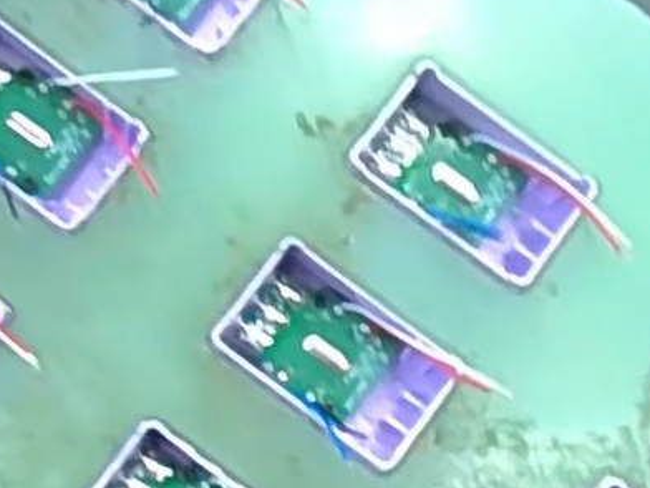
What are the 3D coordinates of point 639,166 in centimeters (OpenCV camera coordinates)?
(4.5, -1.1, 17.2)

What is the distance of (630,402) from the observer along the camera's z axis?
0.165 meters

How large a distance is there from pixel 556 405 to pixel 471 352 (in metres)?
0.014

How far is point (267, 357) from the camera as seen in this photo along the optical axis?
17.0 centimetres

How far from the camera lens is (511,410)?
0.536 ft

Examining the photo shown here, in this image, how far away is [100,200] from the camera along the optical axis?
166 mm

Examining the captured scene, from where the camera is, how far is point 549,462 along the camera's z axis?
162 mm

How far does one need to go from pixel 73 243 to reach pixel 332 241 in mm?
36

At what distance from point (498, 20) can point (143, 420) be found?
77mm

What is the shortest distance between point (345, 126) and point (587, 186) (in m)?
0.035

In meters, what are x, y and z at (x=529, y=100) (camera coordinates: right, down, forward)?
(0.029, -0.020, 0.172)

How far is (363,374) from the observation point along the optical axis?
0.561 feet

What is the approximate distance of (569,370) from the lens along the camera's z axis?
16.5 centimetres

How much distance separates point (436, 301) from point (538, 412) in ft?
0.069

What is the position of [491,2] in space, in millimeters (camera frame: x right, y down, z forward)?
(24, -35, 174)

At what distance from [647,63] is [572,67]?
11mm

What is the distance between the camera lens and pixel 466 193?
0.582ft

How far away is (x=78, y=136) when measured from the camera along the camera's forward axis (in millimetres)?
175
